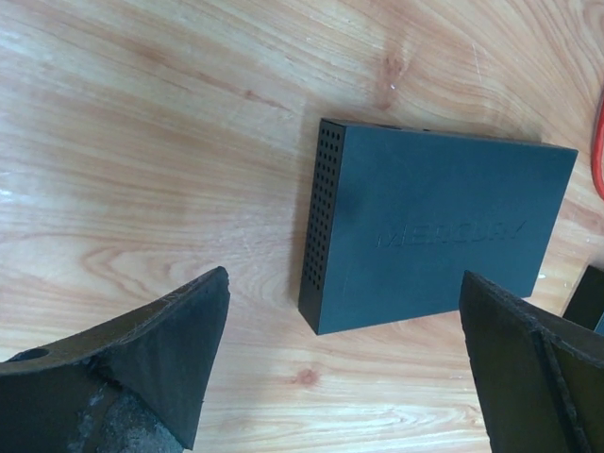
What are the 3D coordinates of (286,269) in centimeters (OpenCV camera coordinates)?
(-0.7, 2.1, 20.6)

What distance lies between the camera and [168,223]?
0.578 feet

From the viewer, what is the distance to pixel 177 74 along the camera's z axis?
0.158m

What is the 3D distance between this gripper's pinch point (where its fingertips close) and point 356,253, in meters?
0.040

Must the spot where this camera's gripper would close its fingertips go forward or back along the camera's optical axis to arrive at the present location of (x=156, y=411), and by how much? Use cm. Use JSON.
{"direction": "back", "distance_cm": 5.4}

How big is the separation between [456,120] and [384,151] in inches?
2.67

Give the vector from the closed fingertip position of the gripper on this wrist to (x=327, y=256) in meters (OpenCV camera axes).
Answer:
(-0.003, -0.005, 0.033)

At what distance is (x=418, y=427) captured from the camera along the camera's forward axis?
299 mm

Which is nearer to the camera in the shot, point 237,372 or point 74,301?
point 74,301

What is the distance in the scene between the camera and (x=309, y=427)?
25.1 centimetres

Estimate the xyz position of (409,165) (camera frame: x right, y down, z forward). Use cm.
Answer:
(4.9, -2.8, 18.1)

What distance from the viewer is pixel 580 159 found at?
26.7 cm

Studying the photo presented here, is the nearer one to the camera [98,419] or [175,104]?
[98,419]

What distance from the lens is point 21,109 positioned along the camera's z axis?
0.145 m

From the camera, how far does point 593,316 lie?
30.8cm

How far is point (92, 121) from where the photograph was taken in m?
0.153

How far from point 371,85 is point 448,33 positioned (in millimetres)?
50

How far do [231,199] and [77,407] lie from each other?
122 mm

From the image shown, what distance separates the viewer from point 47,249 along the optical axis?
16.3 centimetres

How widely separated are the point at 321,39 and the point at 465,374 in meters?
0.259

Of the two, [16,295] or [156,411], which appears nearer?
[156,411]

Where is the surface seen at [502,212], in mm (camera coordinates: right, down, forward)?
(112, -8, 217)

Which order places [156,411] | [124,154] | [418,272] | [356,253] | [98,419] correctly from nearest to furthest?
[98,419] → [156,411] → [124,154] → [356,253] → [418,272]

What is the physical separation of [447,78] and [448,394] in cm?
23.1

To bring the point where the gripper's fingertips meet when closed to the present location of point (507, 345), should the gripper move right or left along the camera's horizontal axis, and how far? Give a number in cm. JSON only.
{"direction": "right", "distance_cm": 3.8}

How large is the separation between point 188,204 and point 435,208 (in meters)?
0.115

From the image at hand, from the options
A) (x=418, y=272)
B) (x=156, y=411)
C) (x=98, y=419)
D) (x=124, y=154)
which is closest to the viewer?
(x=98, y=419)
